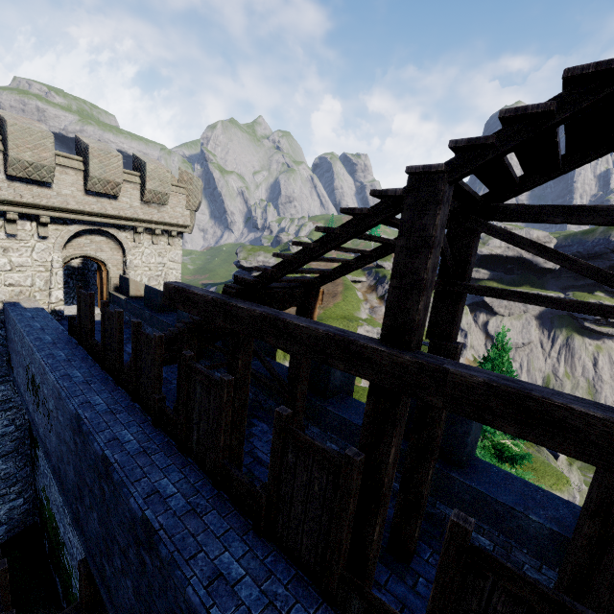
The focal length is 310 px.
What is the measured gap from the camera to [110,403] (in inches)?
241

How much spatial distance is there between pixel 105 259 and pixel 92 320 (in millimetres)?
9164

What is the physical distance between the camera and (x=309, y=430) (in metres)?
7.33

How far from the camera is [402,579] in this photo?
4473mm

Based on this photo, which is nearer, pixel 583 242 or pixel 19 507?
pixel 19 507

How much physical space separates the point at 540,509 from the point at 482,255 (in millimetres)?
73066

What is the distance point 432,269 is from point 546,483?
95.8 feet

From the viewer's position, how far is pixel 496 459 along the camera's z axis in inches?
615

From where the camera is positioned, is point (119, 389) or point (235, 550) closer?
point (235, 550)

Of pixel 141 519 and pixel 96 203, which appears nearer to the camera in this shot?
pixel 141 519

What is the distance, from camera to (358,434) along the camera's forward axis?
6418mm

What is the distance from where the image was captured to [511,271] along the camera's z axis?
2741 inches

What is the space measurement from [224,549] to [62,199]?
1496cm

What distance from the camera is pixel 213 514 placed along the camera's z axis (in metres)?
3.98

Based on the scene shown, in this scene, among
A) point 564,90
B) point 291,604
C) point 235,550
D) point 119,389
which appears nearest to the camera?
point 564,90

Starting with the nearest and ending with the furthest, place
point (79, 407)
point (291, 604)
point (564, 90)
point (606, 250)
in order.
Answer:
point (564, 90)
point (291, 604)
point (79, 407)
point (606, 250)

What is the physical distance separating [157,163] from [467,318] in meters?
61.9

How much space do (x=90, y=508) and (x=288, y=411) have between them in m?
4.81

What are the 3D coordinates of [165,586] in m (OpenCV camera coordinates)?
(-1.61, 3.18, 3.50)

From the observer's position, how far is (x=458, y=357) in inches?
160

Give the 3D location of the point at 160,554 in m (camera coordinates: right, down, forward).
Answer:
(-1.68, 2.83, 3.52)

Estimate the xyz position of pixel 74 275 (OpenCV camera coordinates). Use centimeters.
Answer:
(-1600, -214, 2111)

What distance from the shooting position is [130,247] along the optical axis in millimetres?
16016
